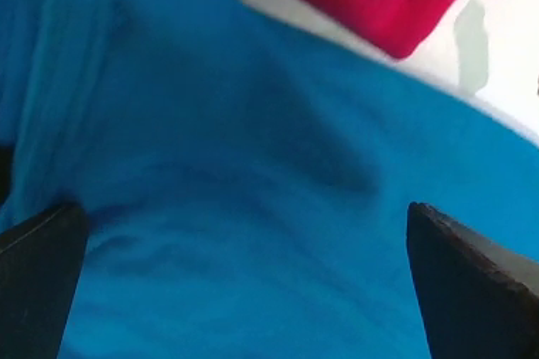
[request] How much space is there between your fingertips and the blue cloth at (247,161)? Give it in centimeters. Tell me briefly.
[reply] Around 1.7 cm, I'd say.
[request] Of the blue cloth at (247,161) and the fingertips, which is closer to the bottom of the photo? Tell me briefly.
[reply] The fingertips are nearer the bottom of the photo than the blue cloth at (247,161).
